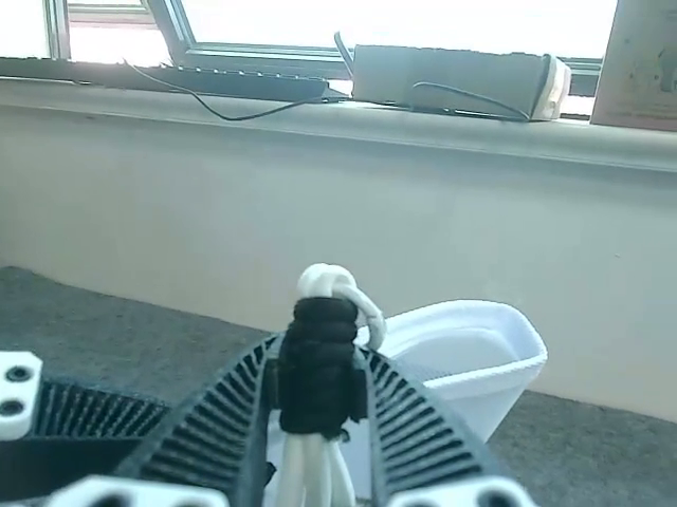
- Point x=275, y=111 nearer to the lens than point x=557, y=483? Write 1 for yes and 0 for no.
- 0
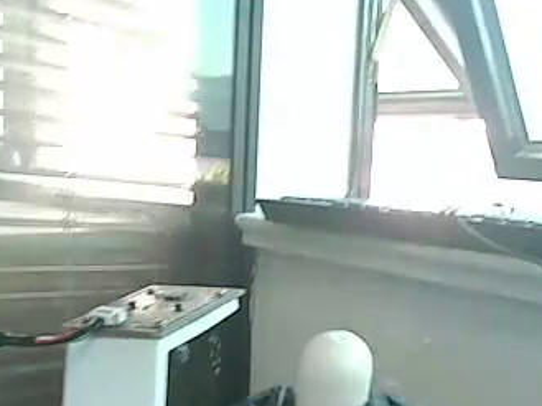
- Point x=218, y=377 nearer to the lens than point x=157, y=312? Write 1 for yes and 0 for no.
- 0
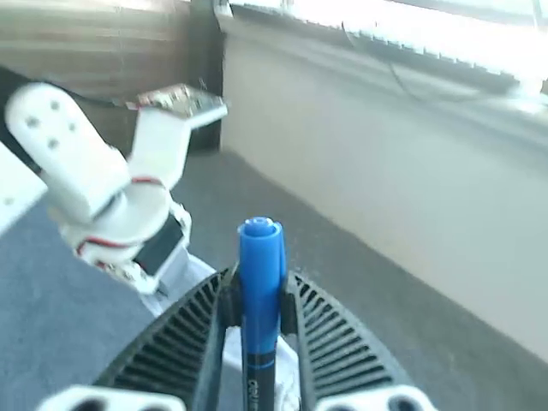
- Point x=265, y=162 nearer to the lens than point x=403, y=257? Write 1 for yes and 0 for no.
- 0
